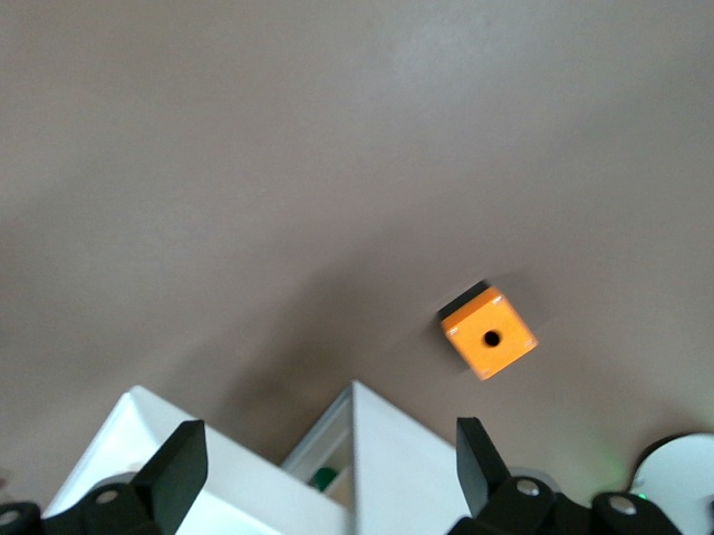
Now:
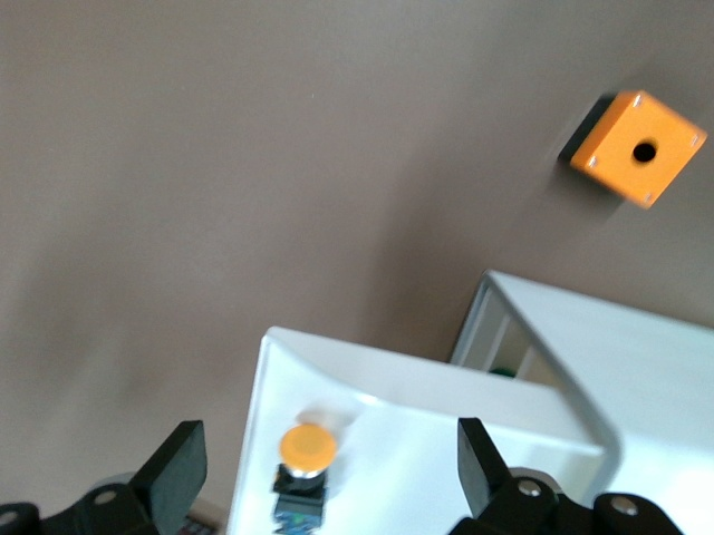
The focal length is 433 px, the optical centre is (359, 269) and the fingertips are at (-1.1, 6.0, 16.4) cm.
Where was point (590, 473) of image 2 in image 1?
out of view
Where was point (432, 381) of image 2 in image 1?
[253, 477]
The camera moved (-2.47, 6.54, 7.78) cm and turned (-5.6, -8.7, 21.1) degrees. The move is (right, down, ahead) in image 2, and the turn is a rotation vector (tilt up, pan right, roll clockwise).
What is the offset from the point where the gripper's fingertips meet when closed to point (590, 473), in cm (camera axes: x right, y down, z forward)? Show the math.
Match in image 1: out of view, so can't triangulate
Estimated depth ≈ 24.7 cm
Right of the camera ≈ 13.3 cm
Down from the camera ≈ 11.8 cm
From the fingertips = (right, down, depth) − fingertips = (13.3, 11.8, 24.7) − (-1.1, 6.0, 16.4) = (14.4, 5.8, 8.3) cm
If I closed now, would that point be between the fingertips? no
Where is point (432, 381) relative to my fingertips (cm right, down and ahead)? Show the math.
Match in image 1: (253, 477)
Lens distortion: small
Without the rotation = (253, 477) rotated by (5.6, 8.7, -21.1) degrees = (392, 437)
Disparity in y = 437 − 381 = 56 px
Pixels from centre = 437 − 269 = 168 px
Depth = (focal length × move down − pixels from centre × move ahead) / disparity = (433 × 6.54 − 168 × 7.78) / 56 = (2831.82 − 1307.04) / 56 = 1524.78 / 56 = 27.2 cm
Right of the camera = (x − centre x) × depth / focal length = (432 − 359) × 27.2 / 433 = 4.6 cm
Down from the camera = (y − centre y) × depth / focal length = (381 − 269) × 27.2 / 433 = 7.0 cm
From the fingertips = (right, down, depth) − fingertips = (4.6, 7.0, 27.2) − (-1.1, 6.0, 16.4) = (5.7, 1.0, 10.8) cm
If I closed now, would that point be between the fingertips? no
